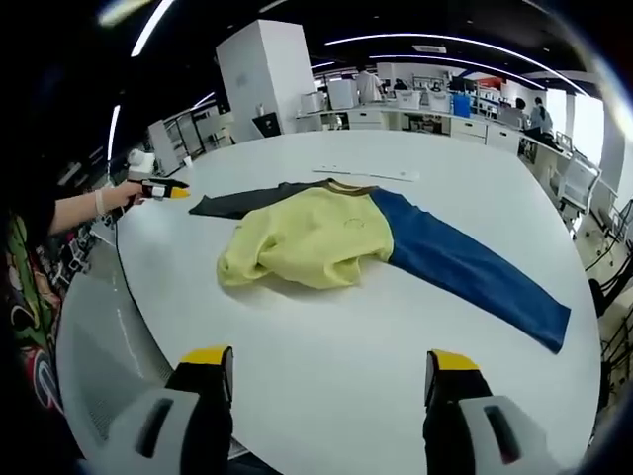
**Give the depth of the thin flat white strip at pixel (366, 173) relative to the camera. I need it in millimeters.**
Around 510 mm

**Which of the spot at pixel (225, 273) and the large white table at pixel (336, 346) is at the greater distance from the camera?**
The spot at pixel (225, 273)

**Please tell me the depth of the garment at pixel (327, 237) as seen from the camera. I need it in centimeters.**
Around 28.5 cm

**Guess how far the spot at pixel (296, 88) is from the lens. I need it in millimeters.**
Around 2369 mm

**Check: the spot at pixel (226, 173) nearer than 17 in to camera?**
Nope

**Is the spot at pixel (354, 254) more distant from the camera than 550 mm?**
Nope

